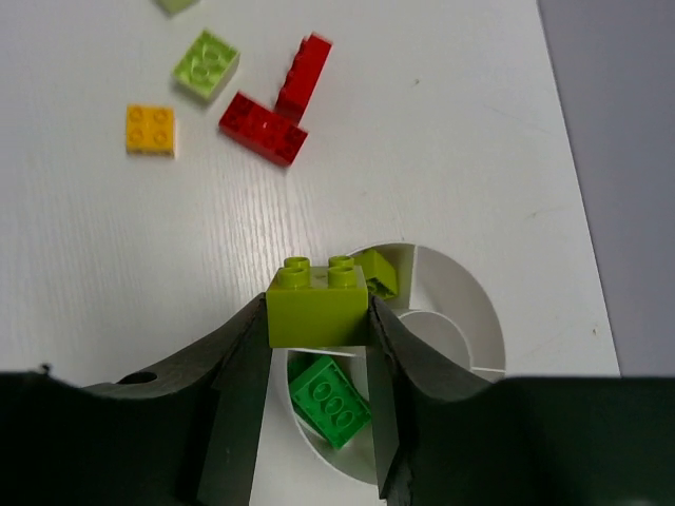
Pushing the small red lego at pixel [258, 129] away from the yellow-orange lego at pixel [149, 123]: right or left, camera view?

right

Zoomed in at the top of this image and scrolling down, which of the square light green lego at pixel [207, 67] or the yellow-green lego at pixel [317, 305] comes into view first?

the square light green lego

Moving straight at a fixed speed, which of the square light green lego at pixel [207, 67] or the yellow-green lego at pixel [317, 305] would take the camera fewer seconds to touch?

the yellow-green lego

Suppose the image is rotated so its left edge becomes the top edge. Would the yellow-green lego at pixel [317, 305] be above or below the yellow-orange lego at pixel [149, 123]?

below

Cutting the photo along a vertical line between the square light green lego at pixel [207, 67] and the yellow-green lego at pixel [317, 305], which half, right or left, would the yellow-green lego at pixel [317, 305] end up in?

right

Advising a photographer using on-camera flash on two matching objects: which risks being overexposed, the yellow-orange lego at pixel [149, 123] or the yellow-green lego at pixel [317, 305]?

the yellow-green lego

